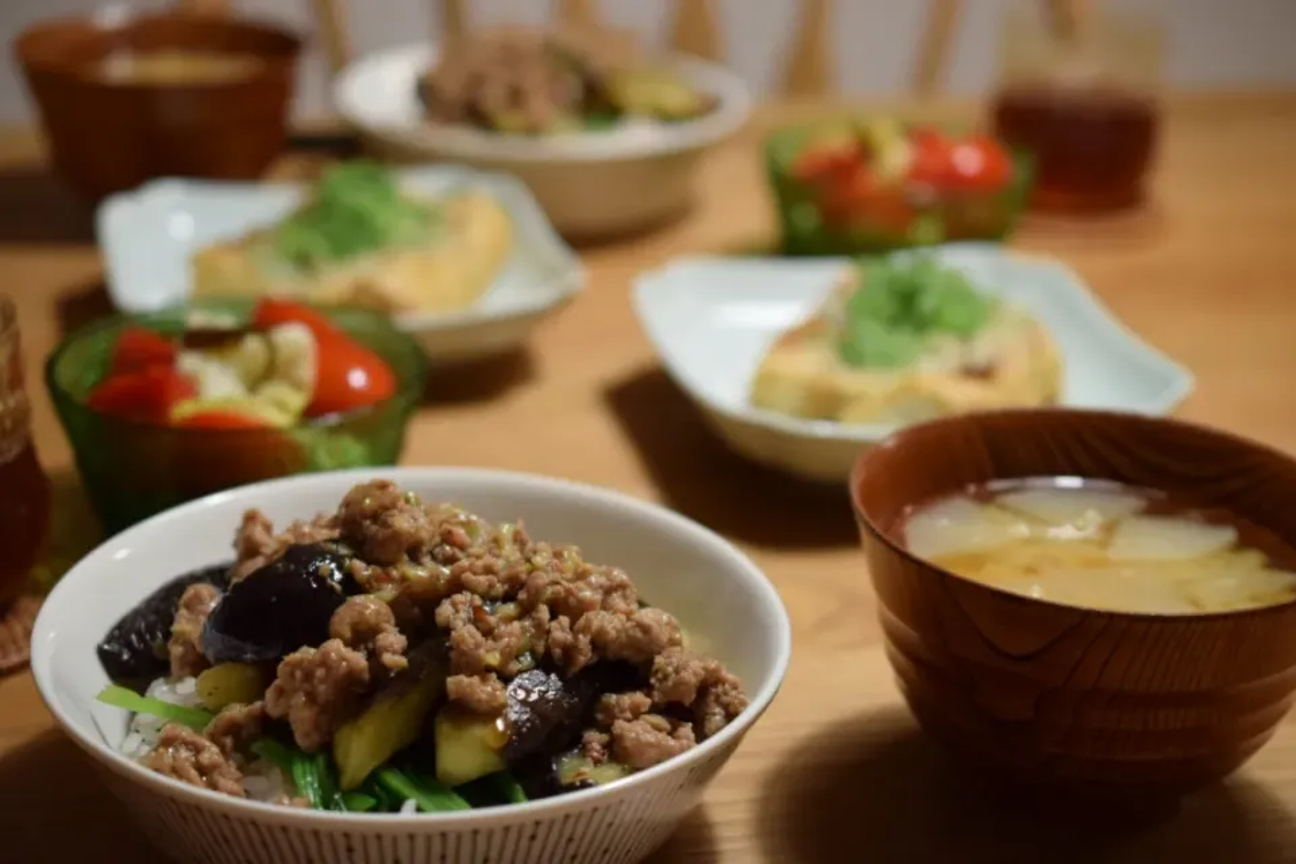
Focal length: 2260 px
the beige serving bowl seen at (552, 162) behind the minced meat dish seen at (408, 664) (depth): 40.7 cm
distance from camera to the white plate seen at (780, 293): 84.5 cm
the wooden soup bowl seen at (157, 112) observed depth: 89.9 cm
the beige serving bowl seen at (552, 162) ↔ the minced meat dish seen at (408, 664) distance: 44.0 cm
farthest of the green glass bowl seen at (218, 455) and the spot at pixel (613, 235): the spot at pixel (613, 235)
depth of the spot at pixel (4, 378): 60.3 cm
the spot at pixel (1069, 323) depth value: 82.5 cm
